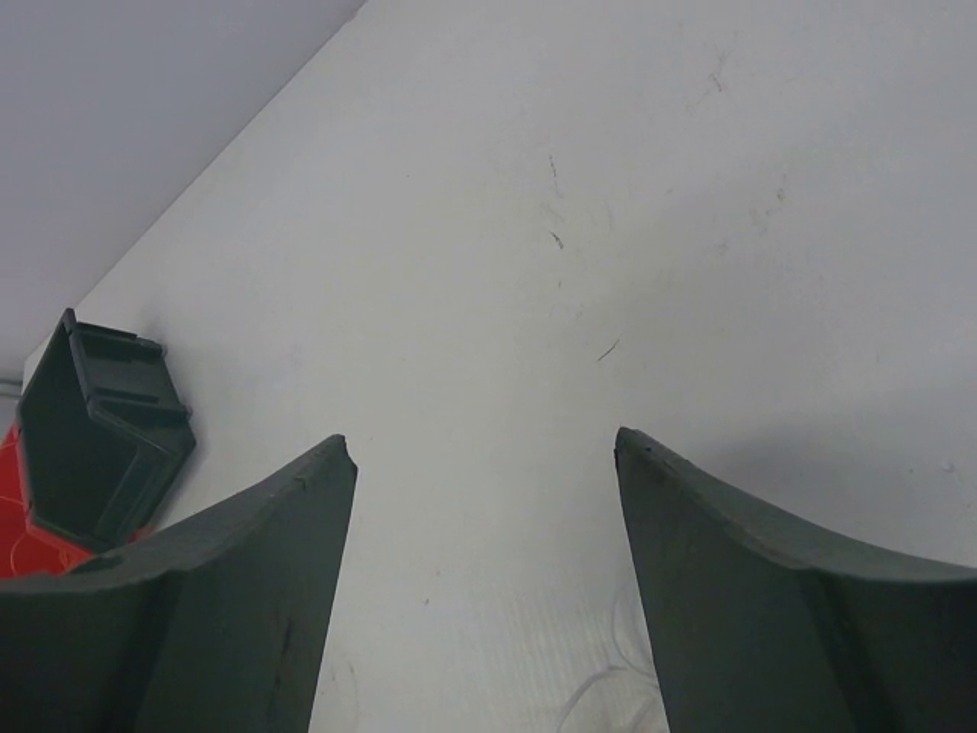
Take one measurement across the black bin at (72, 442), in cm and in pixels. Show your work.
Actual size ≈ 17.8 cm
Edge pixels: (53, 532), (148, 340)
Size in pixels = √((148 - 53)² + (532 - 340)²) = 214 px
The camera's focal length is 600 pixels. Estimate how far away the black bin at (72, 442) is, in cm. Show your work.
Distance from the camera = focal length · actual size / size in pixels = 600 · 17.8 / 214 = 49.9 cm
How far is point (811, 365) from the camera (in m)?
0.222
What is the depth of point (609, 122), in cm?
30.1
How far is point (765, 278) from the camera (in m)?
0.239
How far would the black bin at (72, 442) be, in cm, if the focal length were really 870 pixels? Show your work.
Distance from the camera = focal length · actual size / size in pixels = 870 · 17.8 / 214 = 72.4 cm
